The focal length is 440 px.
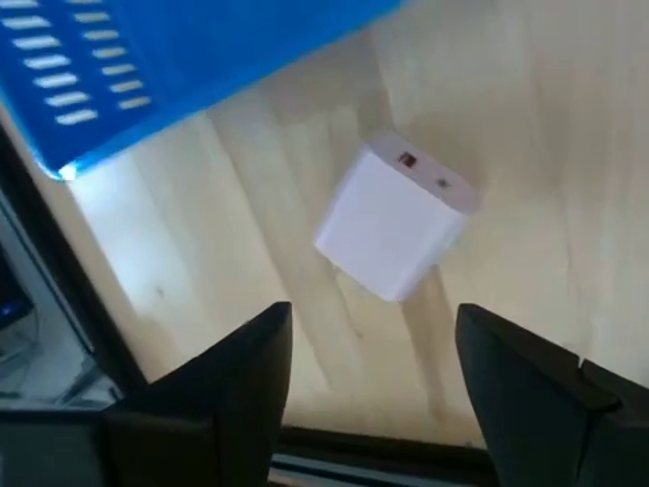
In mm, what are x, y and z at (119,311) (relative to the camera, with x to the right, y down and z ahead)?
(-133, 44, 287)

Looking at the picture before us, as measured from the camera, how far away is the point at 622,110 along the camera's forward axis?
115 mm

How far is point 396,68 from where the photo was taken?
0.141 m

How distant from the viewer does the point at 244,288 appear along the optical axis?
0.219 m

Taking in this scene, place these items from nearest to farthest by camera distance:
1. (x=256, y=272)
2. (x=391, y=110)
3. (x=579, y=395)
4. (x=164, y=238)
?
1. (x=579, y=395)
2. (x=391, y=110)
3. (x=256, y=272)
4. (x=164, y=238)

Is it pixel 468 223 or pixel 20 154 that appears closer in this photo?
pixel 468 223

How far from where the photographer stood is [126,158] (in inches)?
8.83

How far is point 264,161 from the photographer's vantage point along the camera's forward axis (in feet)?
0.598

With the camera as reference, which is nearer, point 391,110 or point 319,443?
point 391,110

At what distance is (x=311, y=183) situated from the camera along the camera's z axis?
0.576 feet

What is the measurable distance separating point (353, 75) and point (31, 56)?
11.2 centimetres

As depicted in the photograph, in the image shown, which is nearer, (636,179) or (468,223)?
(636,179)

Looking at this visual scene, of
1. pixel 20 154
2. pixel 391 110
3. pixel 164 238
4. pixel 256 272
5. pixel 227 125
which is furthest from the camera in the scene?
pixel 20 154

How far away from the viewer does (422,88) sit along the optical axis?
139mm

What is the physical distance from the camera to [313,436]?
0.764 ft

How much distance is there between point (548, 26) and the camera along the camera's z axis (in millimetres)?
116

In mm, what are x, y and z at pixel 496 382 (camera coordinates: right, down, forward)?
(33, 27, 82)

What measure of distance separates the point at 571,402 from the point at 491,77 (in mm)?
100

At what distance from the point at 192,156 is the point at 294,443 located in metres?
0.153

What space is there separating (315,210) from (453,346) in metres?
0.078

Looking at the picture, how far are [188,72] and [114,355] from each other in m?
0.209

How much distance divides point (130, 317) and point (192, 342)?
0.175 feet

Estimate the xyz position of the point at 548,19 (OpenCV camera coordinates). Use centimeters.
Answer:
(6.0, -6.0, 11.6)
